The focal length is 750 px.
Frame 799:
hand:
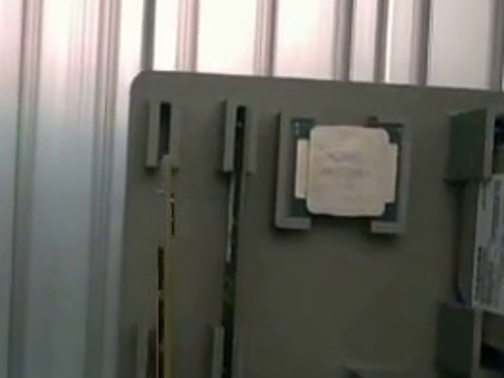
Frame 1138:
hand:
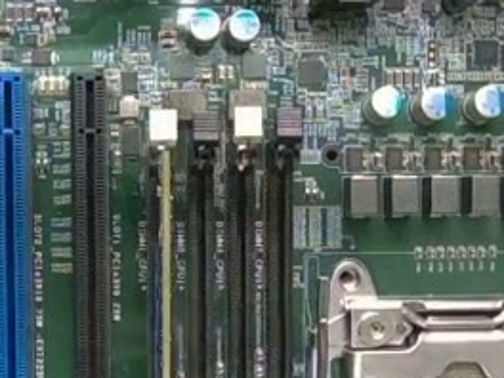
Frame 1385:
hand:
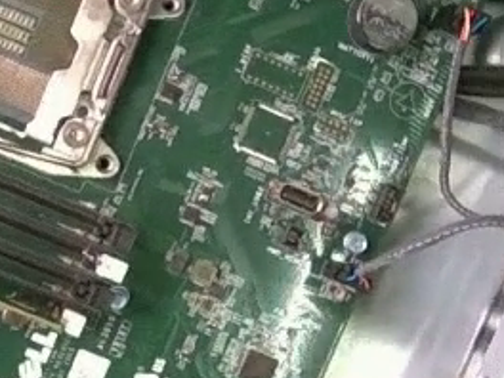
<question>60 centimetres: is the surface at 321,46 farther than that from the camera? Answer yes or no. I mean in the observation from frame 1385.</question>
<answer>No</answer>
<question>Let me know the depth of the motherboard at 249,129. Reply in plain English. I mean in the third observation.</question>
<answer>The depth is 25 centimetres.</answer>
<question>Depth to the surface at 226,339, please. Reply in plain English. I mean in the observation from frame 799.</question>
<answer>Around 36 centimetres.</answer>
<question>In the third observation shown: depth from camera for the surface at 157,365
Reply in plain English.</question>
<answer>Looks like 25 centimetres.</answer>
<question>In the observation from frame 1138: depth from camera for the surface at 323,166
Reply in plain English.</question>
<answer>Its depth is about 20 centimetres.</answer>
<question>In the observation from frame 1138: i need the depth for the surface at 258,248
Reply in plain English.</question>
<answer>Roughly 20 centimetres.</answer>
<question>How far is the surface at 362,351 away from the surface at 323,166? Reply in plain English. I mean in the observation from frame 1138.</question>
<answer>I'd say 5 centimetres.</answer>
